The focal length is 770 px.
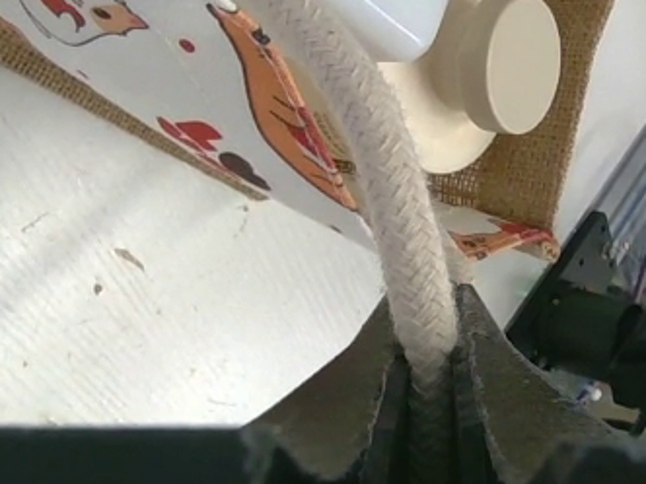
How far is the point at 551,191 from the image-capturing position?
232mm

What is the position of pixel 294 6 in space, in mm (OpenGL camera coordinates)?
(-4, 36, -116)

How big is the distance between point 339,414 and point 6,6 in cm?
17.7

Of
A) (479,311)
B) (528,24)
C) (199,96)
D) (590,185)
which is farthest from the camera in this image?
(590,185)

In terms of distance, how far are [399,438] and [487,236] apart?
14.6cm

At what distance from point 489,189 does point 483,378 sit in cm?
15.8

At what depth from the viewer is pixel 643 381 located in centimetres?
47.9

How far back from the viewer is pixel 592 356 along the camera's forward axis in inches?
19.87

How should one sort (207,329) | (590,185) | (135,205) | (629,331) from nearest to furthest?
(135,205), (207,329), (629,331), (590,185)

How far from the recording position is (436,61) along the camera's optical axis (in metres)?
0.20

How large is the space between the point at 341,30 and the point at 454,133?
118 mm

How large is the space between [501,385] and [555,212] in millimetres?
154

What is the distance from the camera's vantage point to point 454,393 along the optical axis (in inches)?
4.04

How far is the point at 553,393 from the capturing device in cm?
9.0

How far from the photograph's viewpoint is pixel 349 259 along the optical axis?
39.8 cm

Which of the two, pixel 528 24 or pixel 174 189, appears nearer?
pixel 528 24

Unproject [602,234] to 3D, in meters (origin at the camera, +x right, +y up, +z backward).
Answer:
(0.225, 0.006, -0.591)

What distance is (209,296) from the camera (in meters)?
0.34

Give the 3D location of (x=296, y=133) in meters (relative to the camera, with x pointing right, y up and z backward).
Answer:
(-0.005, 0.024, -0.169)

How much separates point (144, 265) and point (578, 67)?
185 millimetres

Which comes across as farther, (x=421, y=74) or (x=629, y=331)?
(x=629, y=331)

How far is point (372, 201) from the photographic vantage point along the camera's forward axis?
0.352 feet

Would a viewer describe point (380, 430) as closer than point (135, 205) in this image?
Yes
